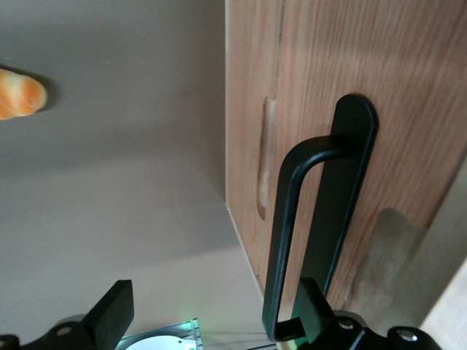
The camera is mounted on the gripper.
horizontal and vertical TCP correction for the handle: right: 2.5 in and up: 0.9 in
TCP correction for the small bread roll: left: 8.3 in and up: 4.6 in
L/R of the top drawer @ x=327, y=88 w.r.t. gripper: right
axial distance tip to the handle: 0.3 in
